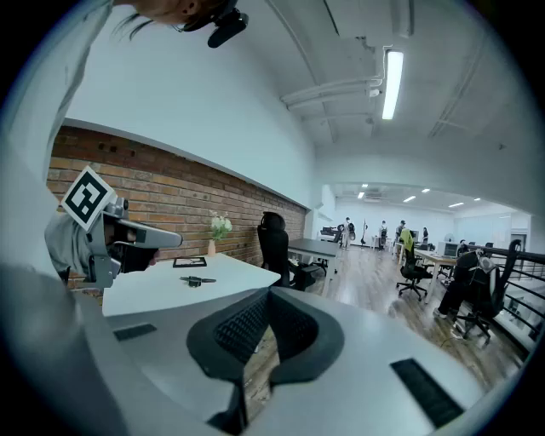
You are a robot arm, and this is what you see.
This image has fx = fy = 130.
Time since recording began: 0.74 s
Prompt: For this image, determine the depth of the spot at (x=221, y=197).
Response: 1.025 m

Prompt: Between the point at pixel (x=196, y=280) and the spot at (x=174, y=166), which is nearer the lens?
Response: The point at pixel (x=196, y=280)

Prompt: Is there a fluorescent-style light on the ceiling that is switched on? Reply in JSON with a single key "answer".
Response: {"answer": "yes"}

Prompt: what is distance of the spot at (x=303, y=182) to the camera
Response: 2.308 m

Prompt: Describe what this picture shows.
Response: A fisheye view of a bright, open office with white tables, black office chairs, a brick wall, a vase of flowers and people in the background, with black gripper fingers in the foreground.

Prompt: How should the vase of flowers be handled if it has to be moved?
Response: Grip the vase gently around its body and keep it upright so the flowers don't spill out.

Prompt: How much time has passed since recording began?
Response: 0.74 seconds have passed since recording began.

